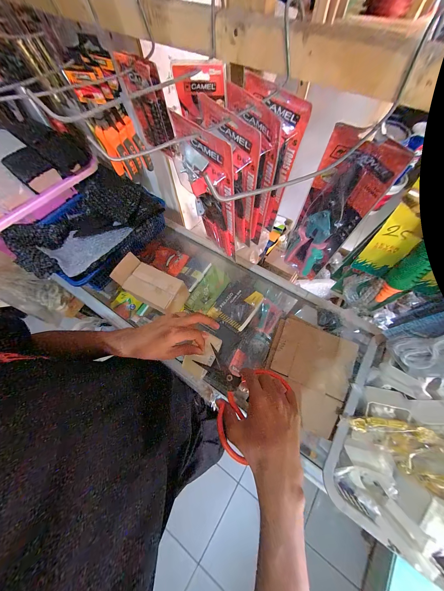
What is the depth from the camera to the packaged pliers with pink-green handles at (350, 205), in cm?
33.4
